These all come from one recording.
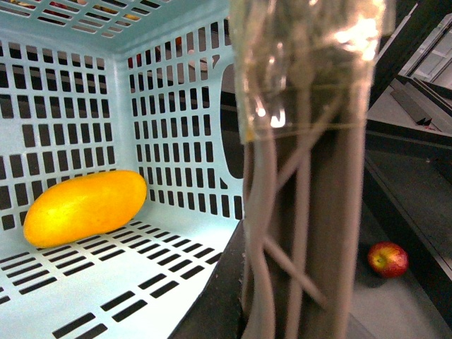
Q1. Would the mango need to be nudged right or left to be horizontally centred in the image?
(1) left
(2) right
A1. (2) right

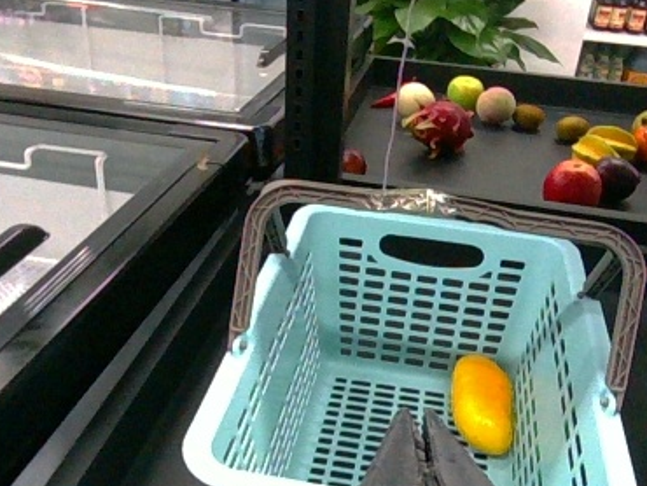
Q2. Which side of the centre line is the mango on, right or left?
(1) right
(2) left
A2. (1) right

